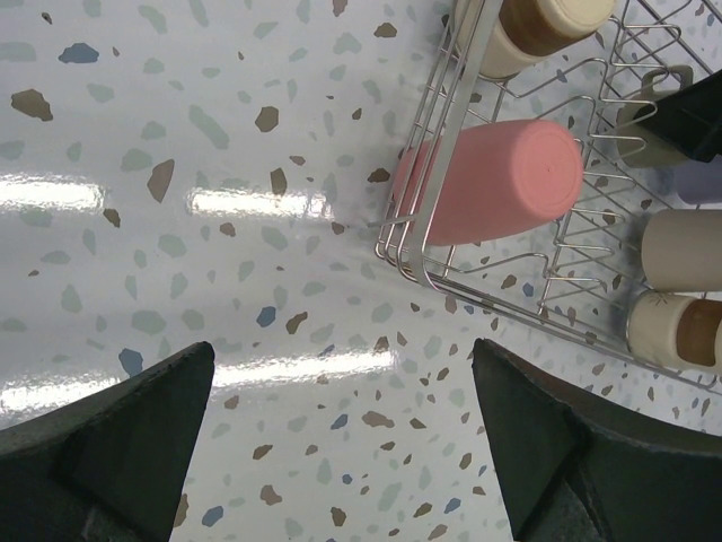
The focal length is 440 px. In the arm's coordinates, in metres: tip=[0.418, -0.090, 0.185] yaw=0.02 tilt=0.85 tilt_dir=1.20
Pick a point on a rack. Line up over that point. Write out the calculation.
Rack: at (568, 277)
Where the gripper would land: (252, 292)
Error right in the picture ≈ 0.309 m
Error up in the picture ≈ 0.003 m
Picture right, in the arm's axes = (cos(yaw), sin(yaw)) = (cos(0.02), sin(0.02)) = (1.000, 0.020)
Picture up, in the arm's axes = (-sin(yaw), cos(yaw)) = (-0.020, 1.000)
Move = error right × picture right + error up × picture up = 0.309 × (1.000, 0.020) + 0.003 × (-0.020, 1.000) = (0.309, 0.009) m
Goal = tip + move = (0.418, -0.090) + (0.309, 0.009) = (0.727, -0.081) m
Length of the move = √(0.309² + 0.009²) = 0.309 m
Lined up before the move (within 0.02 m)? 0.309 ≥ 0.02, so no
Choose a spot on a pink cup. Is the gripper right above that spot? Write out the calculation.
Pink cup: at (514, 174)
Where the gripper would land: (252, 292)
Error right in the picture ≈ 0.108 m
Error up in the picture ≈ 0.071 m
Picture right, in the arm's axes = (cos(yaw), sin(yaw)) = (cos(0.02), sin(0.02)) = (1.000, 0.020)
Picture up, in the arm's axes = (-sin(yaw), cos(yaw)) = (-0.020, 1.000)
Move = error right × picture right + error up × picture up = 0.108 × (1.000, 0.020) + 0.071 × (-0.020, 1.000) = (0.107, 0.073) m
Goal = tip + move = (0.418, -0.090) + (0.107, 0.073) = (0.525, -0.017) m
Length of the move = √(0.107² + 0.073²) = 0.130 m
Lined up (within 0.02 m)? 0.130 ≥ 0.02, so no
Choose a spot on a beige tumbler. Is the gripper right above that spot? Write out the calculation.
Beige tumbler: at (683, 237)
Where the gripper would land: (252, 292)
Error right in the picture ≈ 0.385 m
Error up in the picture ≈ 0.043 m
Picture right, in the arm's axes = (cos(yaw), sin(yaw)) = (cos(0.02), sin(0.02)) = (1.000, 0.020)
Picture up, in the arm's axes = (-sin(yaw), cos(yaw)) = (-0.020, 1.000)
Move = error right × picture right + error up × picture up = 0.385 × (1.000, 0.020) + 0.043 × (-0.020, 1.000) = (0.384, 0.051) m
Goal = tip + move = (0.418, -0.090) + (0.384, 0.051) = (0.802, -0.039) m
Length of the move = √(0.384² + 0.051²) = 0.387 m
Lined up (within 0.02 m)? 0.387 ≥ 0.02, so no
